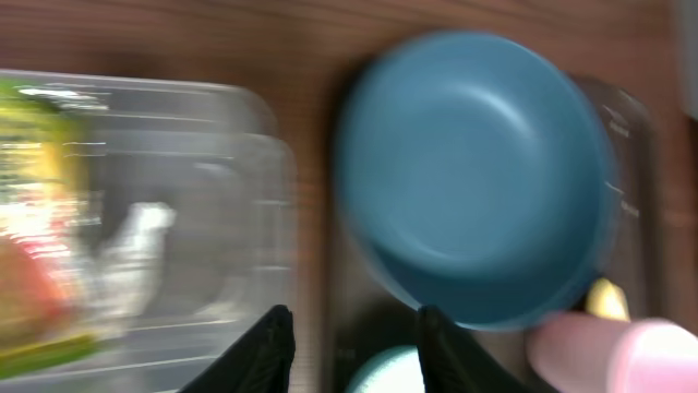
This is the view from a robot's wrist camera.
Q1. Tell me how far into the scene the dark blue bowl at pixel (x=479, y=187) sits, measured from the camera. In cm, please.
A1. 29.1 centimetres

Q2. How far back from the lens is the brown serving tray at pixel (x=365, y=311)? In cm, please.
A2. 26.1 centimetres

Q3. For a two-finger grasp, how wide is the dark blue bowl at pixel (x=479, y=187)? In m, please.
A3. 0.202 metres

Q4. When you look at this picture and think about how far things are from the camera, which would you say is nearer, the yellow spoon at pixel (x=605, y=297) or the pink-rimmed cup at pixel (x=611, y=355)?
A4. the pink-rimmed cup

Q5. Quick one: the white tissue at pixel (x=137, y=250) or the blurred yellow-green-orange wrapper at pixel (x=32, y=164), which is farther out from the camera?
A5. the white tissue

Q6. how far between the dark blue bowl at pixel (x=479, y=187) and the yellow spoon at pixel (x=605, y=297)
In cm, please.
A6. 14.1 centimetres

